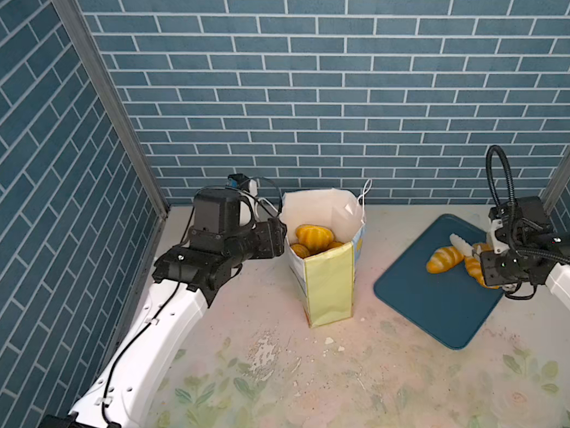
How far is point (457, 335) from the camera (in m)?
0.96
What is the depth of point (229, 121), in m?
1.06
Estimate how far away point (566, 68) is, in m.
0.95
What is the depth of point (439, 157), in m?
1.14
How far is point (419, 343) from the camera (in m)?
0.96
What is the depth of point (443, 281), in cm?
106.4
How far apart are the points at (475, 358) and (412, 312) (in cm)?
17.6
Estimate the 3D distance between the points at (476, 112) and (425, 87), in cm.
16.4
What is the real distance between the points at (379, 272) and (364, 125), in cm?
39.5
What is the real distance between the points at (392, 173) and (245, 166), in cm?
43.1
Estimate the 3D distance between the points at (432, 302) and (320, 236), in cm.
32.9
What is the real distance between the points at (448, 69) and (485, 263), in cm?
49.1
